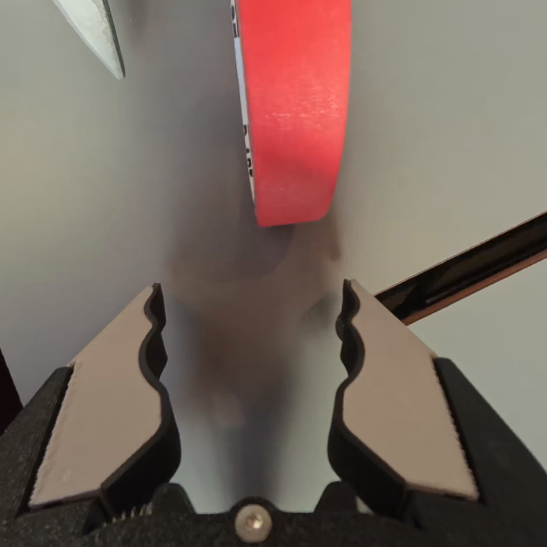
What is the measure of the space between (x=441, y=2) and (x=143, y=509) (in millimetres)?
263

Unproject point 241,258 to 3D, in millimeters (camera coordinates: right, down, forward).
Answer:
(-17, -5, 164)

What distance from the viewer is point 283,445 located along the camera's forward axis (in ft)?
0.468

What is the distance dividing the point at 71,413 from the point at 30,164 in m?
0.157

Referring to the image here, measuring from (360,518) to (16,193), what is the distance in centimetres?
20.5

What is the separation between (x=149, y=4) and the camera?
0.195 m

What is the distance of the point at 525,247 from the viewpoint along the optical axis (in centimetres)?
17.4

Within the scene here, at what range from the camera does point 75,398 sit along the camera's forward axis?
72 millimetres

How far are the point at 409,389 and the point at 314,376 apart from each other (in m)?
0.075

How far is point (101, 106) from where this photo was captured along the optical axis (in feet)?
0.591

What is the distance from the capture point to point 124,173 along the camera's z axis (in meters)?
0.172

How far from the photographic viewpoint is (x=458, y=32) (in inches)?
7.72

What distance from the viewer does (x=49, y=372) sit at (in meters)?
0.147

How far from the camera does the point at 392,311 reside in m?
0.166

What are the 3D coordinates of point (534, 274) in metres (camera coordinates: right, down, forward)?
(0.126, 0.003, 0.166)

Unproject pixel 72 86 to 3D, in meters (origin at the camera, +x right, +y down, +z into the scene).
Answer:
(-0.107, -0.097, 0.182)
